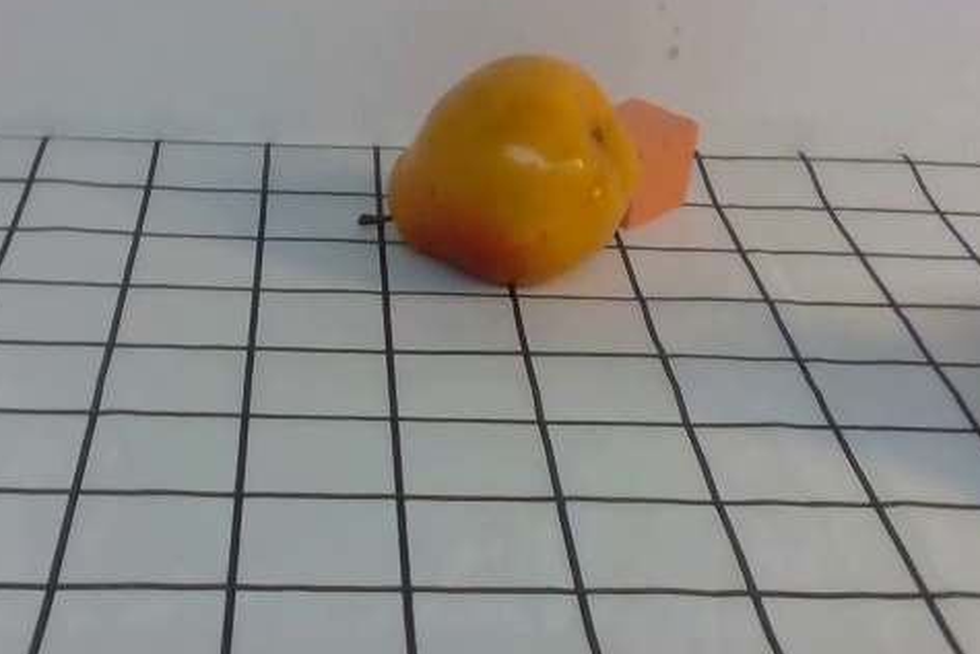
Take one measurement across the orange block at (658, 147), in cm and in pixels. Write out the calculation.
Actual span ≈ 4.4 cm
Edges: (656, 106), (662, 213)
Apparent span = sqrt((662 - 656)^2 + (213 - 106)^2) = 107 px
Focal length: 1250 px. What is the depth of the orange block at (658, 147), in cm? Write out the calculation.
Depth = focal length * actual span / apparent span = 1250 * 4.4 / 107 = 51.4 cm
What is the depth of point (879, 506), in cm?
39.3
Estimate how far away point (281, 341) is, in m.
0.448
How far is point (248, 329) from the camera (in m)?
0.453
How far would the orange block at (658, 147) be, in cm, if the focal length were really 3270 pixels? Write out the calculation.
Depth = focal length * actual span / apparent span = 3270 * 4.4 / 107 = 134.5 cm
